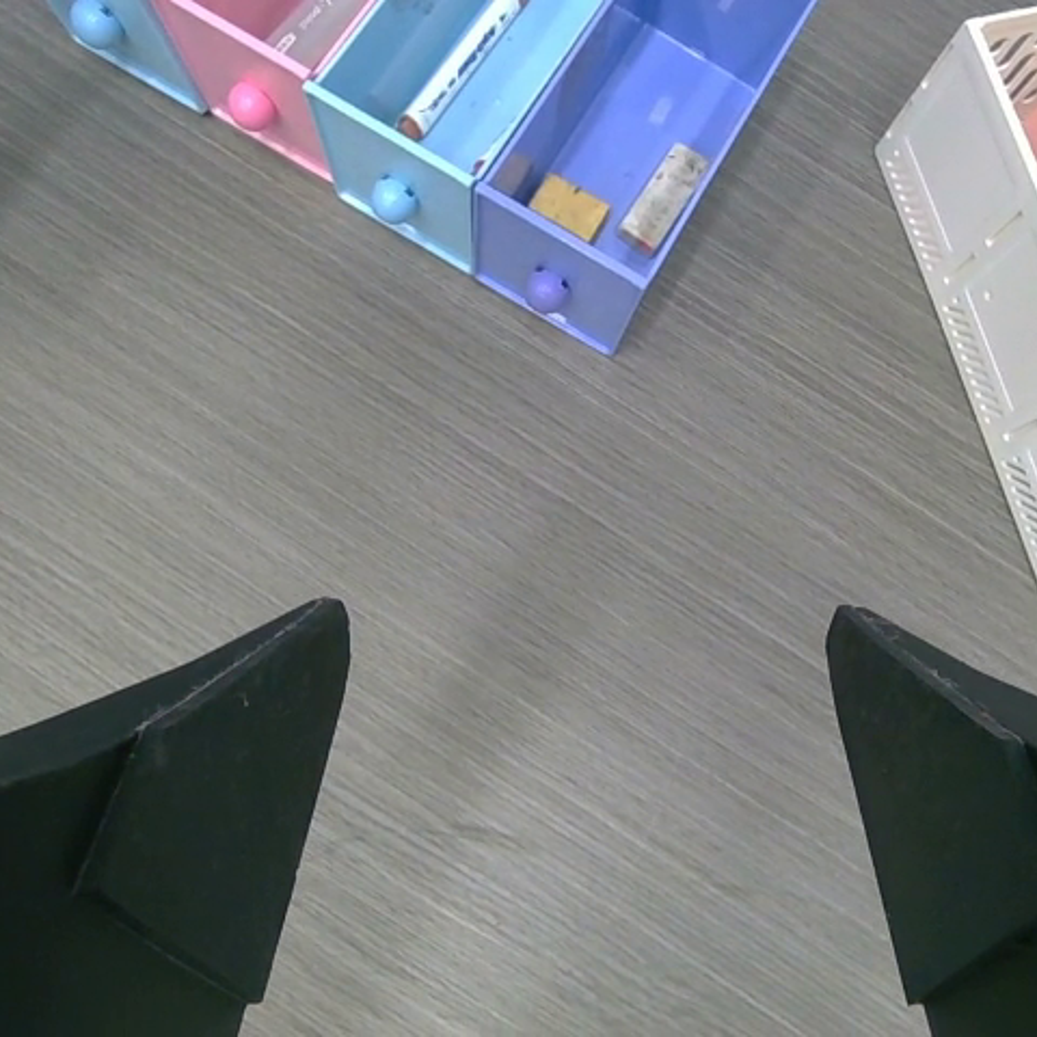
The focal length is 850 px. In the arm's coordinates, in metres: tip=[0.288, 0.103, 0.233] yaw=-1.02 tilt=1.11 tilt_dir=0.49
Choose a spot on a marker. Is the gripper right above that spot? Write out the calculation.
Marker: at (478, 42)
Spot straight below the gripper: (535, 675)
Gap right in the picture ≈ -0.034 m
Gap up in the picture ≈ 0.294 m
Picture right, in the arm's axes = (cos(yaw), sin(yaw)) = (cos(-1.02), sin(-1.02)) = (0.523, -0.852)
Picture up, in the arm's axes = (-sin(yaw), cos(yaw)) = (0.852, 0.523)
Move = gap right × picture right + gap up × picture up = -0.034 × (0.523, -0.852) + 0.294 × (0.852, 0.523) = (0.233, 0.183) m
Goal = tip + move = (0.288, 0.103) + (0.233, 0.183) = (0.521, 0.286) m
Distance to move = √(0.233² + 0.183²) = 0.296 m
Lined up (within 0.02 m)? 0.296 ≥ 0.02, so no
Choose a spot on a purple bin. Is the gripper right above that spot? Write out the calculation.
Purple bin: at (666, 74)
Spot straight below the gripper: (535, 675)
Gap right in the picture ≈ 0.058 m
Gap up in the picture ≈ 0.294 m
Picture right, in the arm's axes = (cos(yaw), sin(yaw)) = (cos(-1.02), sin(-1.02)) = (0.523, -0.852)
Picture up, in the arm's axes = (-sin(yaw), cos(yaw)) = (0.852, 0.523)
Move = gap right × picture right + gap up × picture up = 0.058 × (0.523, -0.852) + 0.294 × (0.852, 0.523) = (0.281, 0.104) m
Goal = tip + move = (0.288, 0.103) + (0.281, 0.104) = (0.569, 0.207) m
Distance to move = √(0.281² + 0.104²) = 0.300 m
Lined up (within 0.02 m)? 0.300 ≥ 0.02, so no
